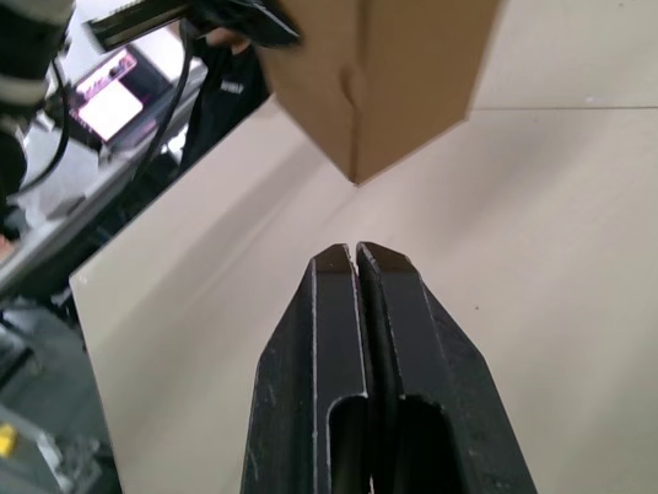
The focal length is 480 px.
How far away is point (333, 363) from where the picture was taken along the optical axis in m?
0.063

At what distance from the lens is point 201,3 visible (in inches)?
7.13

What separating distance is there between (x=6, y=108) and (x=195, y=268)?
0.241m

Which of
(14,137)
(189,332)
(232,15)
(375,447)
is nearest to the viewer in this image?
(375,447)

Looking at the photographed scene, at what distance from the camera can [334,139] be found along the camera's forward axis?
0.186 meters

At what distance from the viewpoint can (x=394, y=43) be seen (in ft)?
0.460

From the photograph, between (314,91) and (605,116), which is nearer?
(314,91)

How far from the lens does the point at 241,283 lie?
0.397 metres

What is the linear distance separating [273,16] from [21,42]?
0.153 m

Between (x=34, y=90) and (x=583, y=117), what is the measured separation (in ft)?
1.055

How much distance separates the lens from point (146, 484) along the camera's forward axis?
0.296 meters

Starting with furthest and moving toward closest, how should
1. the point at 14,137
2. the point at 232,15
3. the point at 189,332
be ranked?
1. the point at 189,332
2. the point at 14,137
3. the point at 232,15

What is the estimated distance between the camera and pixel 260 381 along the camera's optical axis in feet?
0.216

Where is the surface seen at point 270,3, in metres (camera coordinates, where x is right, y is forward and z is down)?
(-0.020, 0.160, -0.083)

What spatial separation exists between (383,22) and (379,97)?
0.030 meters

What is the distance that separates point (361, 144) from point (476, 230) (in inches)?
5.27

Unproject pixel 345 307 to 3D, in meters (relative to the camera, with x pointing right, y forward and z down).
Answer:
(0.002, 0.071, 0.009)

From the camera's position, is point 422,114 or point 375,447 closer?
point 375,447

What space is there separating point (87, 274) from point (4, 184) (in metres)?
0.413

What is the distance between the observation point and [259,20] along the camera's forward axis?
16.5 cm

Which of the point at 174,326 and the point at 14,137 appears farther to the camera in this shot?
the point at 174,326

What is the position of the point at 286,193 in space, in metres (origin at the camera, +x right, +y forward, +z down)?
(-0.041, 0.460, -0.051)

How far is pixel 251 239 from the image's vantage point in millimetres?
441
